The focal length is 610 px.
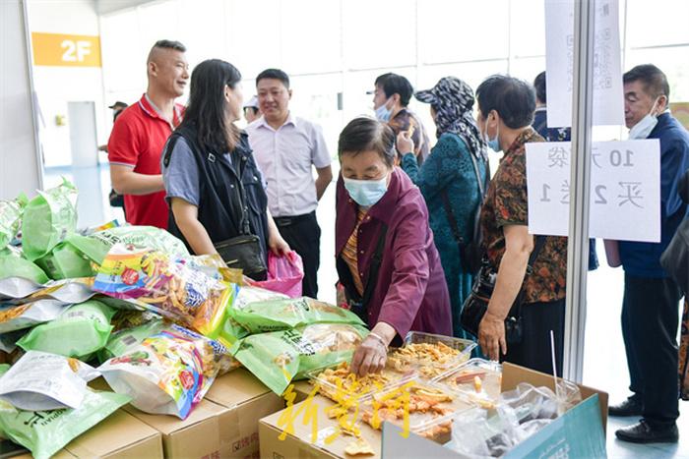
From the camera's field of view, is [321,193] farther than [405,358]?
Yes

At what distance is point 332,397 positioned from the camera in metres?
1.20

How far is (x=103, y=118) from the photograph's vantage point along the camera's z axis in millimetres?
14633

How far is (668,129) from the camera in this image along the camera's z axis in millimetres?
2277

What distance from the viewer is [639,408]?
271cm

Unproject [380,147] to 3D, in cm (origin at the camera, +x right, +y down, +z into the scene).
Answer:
(9, -21, 159)

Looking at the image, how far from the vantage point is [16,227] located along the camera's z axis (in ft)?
5.36

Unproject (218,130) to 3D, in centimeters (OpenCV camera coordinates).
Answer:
(-44, -34, 210)

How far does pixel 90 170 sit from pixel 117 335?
1469 centimetres

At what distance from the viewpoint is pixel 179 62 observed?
8.57 feet

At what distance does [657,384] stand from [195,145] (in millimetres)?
2014

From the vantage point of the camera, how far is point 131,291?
1282 mm

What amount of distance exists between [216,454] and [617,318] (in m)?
3.51

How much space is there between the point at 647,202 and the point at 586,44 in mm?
442

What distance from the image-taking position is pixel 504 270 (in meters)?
1.93

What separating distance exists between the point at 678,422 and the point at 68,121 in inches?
600

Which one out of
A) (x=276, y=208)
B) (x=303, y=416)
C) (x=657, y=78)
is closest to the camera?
(x=303, y=416)

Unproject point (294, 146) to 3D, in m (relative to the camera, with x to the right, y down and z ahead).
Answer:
(-0.26, -0.44, 3.23)

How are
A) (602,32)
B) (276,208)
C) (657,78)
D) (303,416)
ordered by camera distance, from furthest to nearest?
(276,208) > (657,78) > (602,32) > (303,416)

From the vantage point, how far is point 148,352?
3.86 ft

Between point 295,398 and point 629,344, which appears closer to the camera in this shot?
point 295,398

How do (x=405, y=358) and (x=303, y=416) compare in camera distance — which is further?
(x=405, y=358)

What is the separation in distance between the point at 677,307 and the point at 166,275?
6.62 feet
